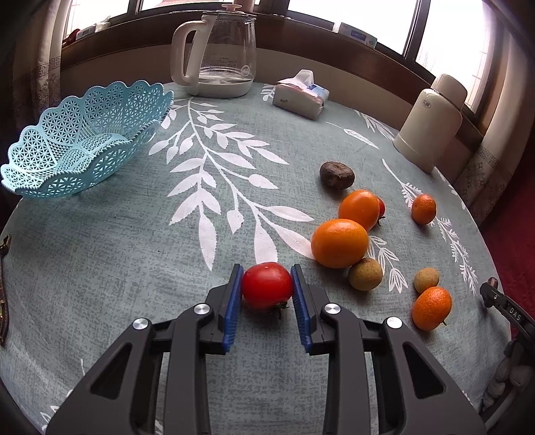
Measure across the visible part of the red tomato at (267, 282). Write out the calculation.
Physical span ~ 2.8 cm
Edges: (263, 310), (272, 261)
Span in the image = sqrt((272 - 263)**2 + (310 - 261)**2) = 50 px
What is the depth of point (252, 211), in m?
0.171
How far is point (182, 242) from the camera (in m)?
0.138
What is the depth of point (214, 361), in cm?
9.2
